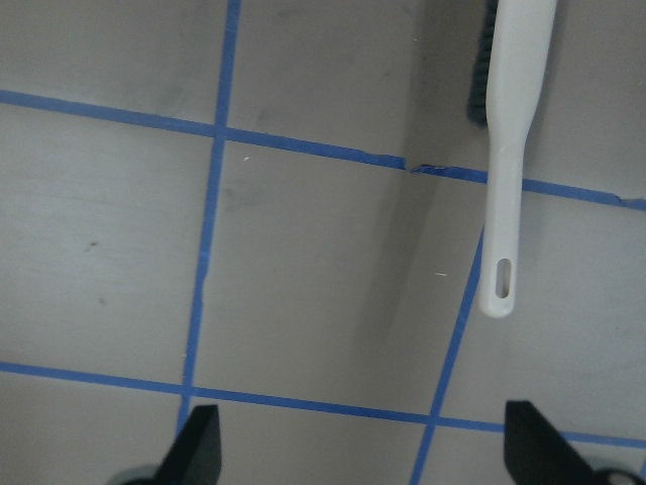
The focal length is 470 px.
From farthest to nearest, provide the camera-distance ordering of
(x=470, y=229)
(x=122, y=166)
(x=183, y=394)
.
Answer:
1. (x=183, y=394)
2. (x=470, y=229)
3. (x=122, y=166)

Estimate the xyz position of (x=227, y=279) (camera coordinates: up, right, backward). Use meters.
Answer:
(-0.035, -0.089, -0.408)

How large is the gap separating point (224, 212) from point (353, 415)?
23.1 centimetres

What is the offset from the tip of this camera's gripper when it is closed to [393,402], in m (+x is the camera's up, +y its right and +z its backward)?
(-0.097, 0.051, -0.290)

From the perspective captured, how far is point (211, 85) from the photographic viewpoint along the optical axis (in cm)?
36.4

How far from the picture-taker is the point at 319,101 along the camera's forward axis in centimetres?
37.1

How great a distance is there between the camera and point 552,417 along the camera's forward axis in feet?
1.518

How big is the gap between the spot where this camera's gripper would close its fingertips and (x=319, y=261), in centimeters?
25.2

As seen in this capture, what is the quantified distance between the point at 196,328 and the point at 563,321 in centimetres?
33.8

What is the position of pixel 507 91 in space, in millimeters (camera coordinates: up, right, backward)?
(103, 123, -323)

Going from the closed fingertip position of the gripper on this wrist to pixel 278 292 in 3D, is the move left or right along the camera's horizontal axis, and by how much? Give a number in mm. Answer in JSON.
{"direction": "left", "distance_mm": 56}

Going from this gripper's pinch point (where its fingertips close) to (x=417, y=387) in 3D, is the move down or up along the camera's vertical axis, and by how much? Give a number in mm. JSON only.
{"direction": "down", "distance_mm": 82}

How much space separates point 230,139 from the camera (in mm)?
376

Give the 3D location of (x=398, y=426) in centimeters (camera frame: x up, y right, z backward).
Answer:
(-18.4, 6.8, -45.7)

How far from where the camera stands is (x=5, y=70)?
13.94 inches

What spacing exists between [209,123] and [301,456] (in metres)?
0.327

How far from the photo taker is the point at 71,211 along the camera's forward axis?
1.267 ft

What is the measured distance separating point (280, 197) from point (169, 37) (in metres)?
0.148

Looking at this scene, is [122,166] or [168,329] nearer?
[122,166]

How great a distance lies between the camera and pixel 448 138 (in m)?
0.383

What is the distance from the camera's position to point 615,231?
0.412m

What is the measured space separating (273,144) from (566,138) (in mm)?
243

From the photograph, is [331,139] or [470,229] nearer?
[331,139]

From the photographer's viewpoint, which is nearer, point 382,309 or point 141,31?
point 141,31

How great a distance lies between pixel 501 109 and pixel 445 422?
302 millimetres

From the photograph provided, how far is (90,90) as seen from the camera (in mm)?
361

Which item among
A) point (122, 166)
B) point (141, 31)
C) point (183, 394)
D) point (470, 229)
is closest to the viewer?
point (141, 31)
